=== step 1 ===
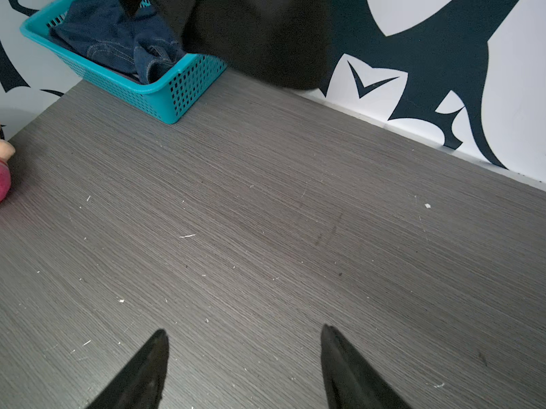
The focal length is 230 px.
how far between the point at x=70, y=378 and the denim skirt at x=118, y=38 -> 52.3 cm
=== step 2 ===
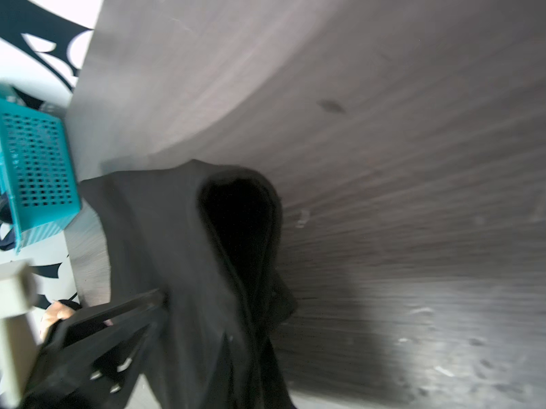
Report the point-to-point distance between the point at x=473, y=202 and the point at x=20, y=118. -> 63.5 cm
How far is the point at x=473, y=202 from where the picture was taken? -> 9.7 cm
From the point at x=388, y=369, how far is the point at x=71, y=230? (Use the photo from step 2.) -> 71.6 cm
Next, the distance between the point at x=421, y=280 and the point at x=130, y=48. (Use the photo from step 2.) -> 32.4 cm
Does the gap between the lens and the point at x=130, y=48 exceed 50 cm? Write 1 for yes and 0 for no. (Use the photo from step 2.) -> 0
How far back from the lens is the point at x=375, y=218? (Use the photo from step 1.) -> 35.7 cm
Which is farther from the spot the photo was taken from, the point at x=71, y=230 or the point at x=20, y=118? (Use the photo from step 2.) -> The point at x=71, y=230
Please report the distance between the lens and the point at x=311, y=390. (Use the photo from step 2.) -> 15.2 cm
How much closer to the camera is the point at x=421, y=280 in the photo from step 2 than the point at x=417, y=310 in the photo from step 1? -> 19.5 cm
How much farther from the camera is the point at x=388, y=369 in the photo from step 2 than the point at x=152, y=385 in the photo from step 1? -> 5.0 cm
